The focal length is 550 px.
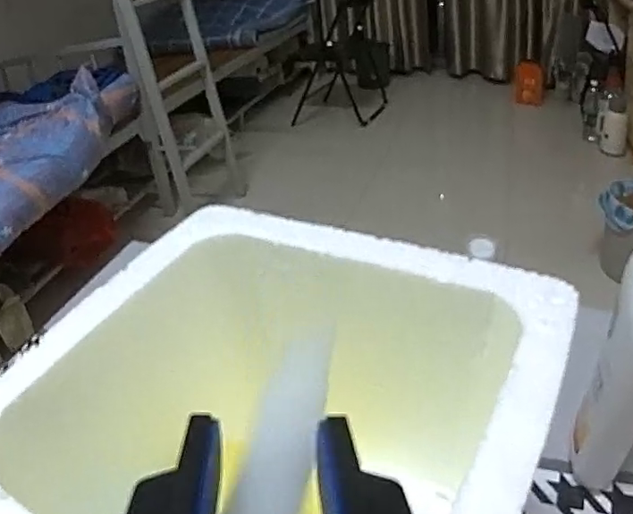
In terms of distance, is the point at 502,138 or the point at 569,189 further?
the point at 502,138

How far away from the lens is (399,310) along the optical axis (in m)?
0.213

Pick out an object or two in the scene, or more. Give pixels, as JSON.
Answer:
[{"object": "white foam strip", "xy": [293, 390]}]

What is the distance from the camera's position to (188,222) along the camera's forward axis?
249 millimetres

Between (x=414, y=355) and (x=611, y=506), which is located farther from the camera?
(x=611, y=506)

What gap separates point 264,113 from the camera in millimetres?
3128

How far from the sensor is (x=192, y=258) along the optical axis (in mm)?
234

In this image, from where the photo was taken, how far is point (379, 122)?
286.4 centimetres

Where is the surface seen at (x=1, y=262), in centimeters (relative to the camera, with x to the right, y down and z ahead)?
(-106.4, 0.6, 164.2)

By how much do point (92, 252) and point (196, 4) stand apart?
2.175 m

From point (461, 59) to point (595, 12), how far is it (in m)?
1.104

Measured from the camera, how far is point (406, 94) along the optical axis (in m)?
3.264

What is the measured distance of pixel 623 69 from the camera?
7.994ft

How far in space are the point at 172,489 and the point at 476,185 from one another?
7.381ft

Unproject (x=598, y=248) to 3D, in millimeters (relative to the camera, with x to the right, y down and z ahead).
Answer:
(1001, -41, 1760)

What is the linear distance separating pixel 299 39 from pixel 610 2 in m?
2.043

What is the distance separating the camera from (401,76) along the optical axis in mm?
3604

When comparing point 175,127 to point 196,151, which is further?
point 175,127
